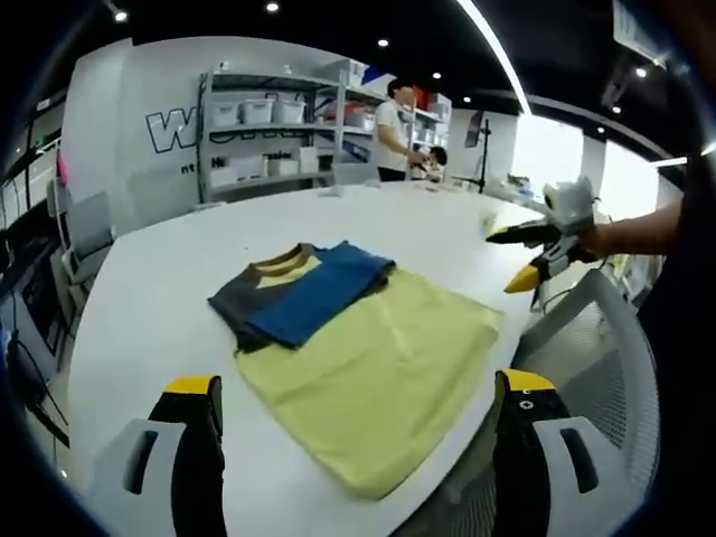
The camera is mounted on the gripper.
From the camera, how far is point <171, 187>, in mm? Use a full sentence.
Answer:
Point <171, 187> is at a depth of 1785 mm.
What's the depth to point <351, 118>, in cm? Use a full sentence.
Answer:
From where the picture was taken, point <351, 118> is about 282.9 cm away.
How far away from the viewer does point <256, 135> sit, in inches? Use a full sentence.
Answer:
Measured from the camera, point <256, 135> is 91.0 in away.
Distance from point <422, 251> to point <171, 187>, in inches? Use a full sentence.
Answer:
Between point <171, 187> and point <422, 251>, the distance is 101.8 in.
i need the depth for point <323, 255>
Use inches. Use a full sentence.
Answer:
Relative to the camera, point <323, 255> sits at a depth of 19.9 in.
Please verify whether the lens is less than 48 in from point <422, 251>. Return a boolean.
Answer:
True
